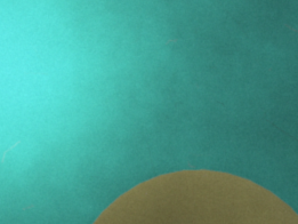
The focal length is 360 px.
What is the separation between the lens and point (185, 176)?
0.215 meters

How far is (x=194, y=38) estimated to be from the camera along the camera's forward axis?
253 mm

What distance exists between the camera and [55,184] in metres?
0.229

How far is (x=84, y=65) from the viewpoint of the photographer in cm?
24.8

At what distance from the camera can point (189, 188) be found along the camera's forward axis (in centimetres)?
21.6

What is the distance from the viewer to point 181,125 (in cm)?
23.9

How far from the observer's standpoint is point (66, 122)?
0.782ft
